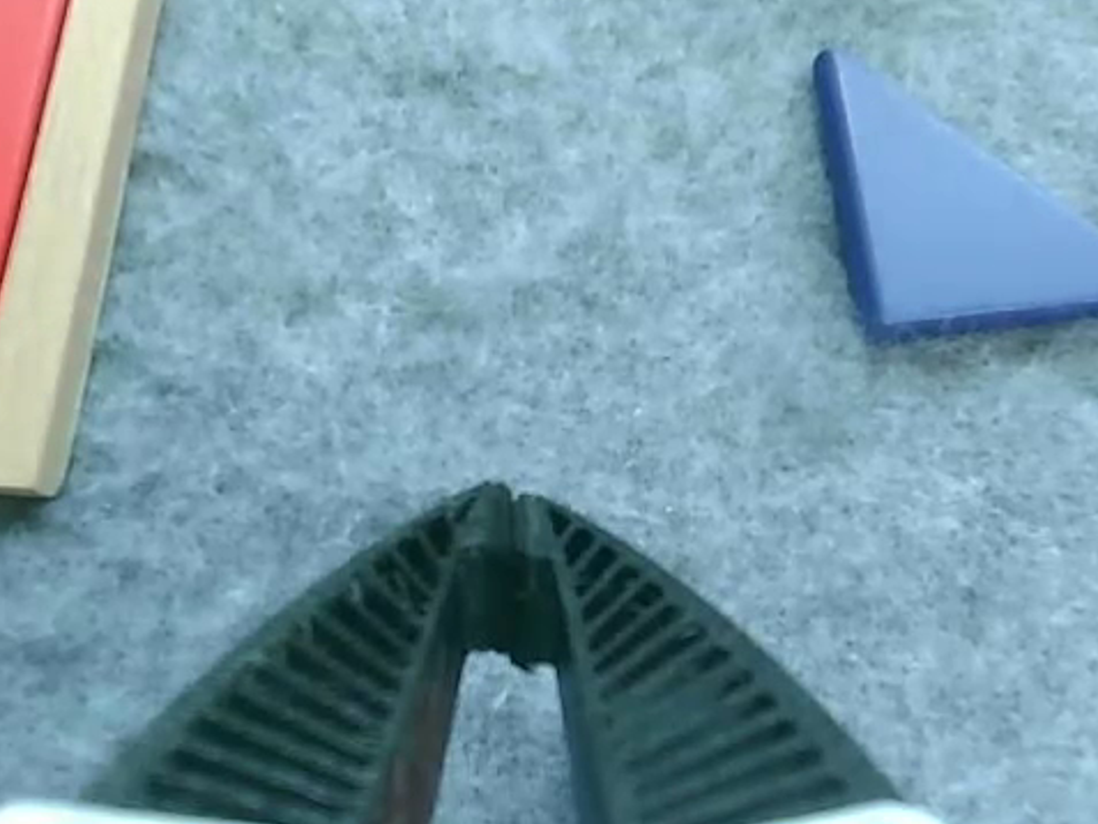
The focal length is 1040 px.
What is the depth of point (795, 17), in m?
0.17
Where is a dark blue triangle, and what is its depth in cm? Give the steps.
Location: (956, 215)
Edge pixels: (887, 342), (1006, 169)
Span in pixels = √((1006 - 887)² + (342 - 169)²) = 210 px
Actual span ≈ 3.3 cm
Distance from the camera = focal length · actual span / span in pixels = 1040 · 3.3 / 210 = 16.3 cm
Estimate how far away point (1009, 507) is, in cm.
15.2
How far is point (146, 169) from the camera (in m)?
0.16
